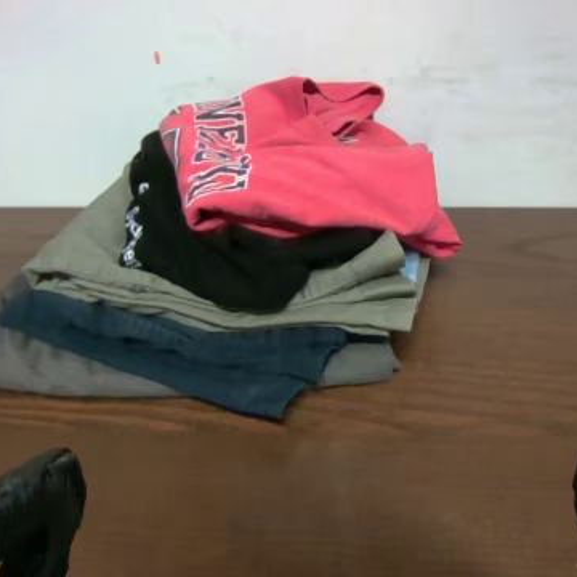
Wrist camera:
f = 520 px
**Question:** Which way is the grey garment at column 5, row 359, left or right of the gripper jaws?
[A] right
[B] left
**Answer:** B

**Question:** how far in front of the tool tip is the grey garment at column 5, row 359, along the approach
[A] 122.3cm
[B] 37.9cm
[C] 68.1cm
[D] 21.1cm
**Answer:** D

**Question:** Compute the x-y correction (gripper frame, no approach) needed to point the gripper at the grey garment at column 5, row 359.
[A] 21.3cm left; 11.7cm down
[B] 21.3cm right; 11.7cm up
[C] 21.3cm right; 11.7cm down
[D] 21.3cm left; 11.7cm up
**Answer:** A

